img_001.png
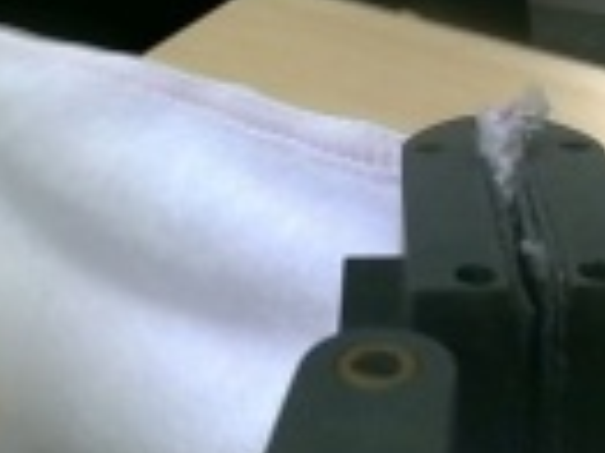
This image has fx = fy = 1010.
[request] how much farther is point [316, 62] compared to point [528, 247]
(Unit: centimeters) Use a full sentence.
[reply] The extra depth of point [316, 62] over point [528, 247] is 56.0 cm.
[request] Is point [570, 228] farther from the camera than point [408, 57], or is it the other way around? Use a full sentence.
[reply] In this photo, of point [570, 228] and point [408, 57], the more distant one is point [408, 57].
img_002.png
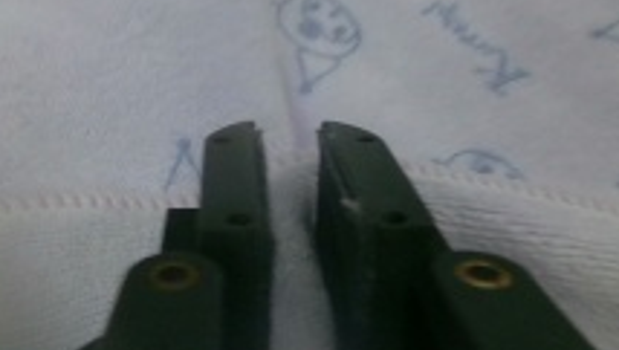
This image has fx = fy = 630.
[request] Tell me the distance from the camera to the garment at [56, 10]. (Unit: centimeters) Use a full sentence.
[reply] The garment at [56, 10] lies at roughly 13.1 cm from the camera.
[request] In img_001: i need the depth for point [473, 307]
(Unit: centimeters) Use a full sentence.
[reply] Measured from the camera, point [473, 307] is 7.8 cm away.
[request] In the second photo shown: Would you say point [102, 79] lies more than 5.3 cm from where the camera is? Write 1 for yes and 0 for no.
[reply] 1
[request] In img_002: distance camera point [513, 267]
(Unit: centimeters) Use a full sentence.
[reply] Seen from the camera, point [513, 267] lies at a depth of 7.3 cm.
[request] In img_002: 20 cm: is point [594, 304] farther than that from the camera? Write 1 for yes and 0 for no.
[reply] 0
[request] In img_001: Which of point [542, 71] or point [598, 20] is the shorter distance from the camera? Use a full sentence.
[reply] Of point [542, 71] and point [598, 20], the one in front from the camera's view is point [542, 71].
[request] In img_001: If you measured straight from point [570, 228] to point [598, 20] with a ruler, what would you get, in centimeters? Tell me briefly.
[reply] Straight-line distance, point [570, 228] to point [598, 20]: 179.5 cm.
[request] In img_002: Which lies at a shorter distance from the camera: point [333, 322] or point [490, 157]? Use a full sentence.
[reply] Between point [333, 322] and point [490, 157], the lens is nearest to point [333, 322].
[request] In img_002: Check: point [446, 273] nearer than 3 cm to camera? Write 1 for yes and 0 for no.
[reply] 0
